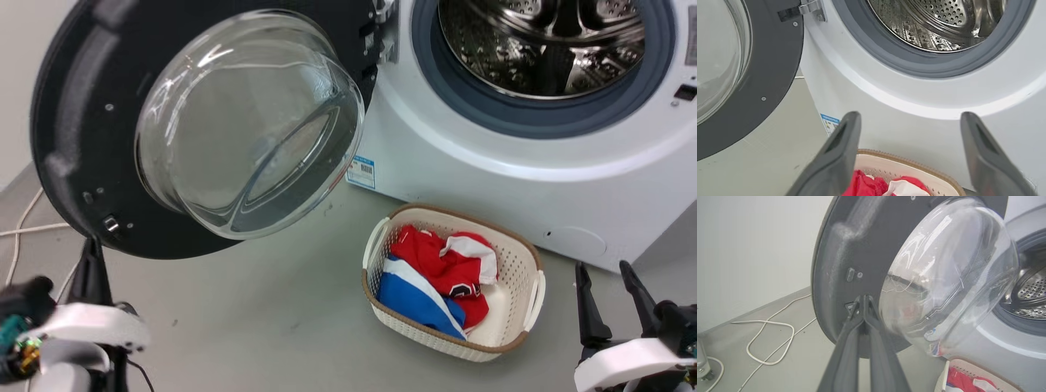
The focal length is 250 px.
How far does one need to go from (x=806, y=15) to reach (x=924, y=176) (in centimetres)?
39.6

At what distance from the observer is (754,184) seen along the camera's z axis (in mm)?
749

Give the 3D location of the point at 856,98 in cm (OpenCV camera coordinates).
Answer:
(-3.4, 0.2, 57.5)

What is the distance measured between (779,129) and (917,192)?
0.604 m

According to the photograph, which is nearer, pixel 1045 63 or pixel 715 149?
pixel 1045 63

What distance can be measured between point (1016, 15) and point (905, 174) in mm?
363

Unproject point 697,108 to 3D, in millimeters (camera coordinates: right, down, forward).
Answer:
(-281, 18, 447)

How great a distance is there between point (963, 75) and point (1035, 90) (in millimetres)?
114

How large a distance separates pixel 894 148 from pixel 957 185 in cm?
19.9

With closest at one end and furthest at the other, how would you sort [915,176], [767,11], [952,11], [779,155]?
[767,11], [915,176], [952,11], [779,155]

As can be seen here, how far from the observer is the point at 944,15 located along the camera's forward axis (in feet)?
2.455

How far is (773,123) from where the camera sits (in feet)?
3.163

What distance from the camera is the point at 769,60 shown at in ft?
1.547

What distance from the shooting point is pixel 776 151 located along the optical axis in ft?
2.766

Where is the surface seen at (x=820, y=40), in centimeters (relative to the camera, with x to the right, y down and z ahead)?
(-10.4, -11.9, 54.2)

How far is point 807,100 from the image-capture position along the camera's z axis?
3.447 feet

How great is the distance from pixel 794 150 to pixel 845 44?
0.450m

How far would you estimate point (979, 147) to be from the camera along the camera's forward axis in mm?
85

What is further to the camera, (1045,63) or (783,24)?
(783,24)

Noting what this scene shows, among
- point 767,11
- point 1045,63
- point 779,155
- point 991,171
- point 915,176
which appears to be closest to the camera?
point 991,171

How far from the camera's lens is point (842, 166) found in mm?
87

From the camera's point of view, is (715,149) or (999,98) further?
(715,149)

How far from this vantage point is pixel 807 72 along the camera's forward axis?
61.7cm
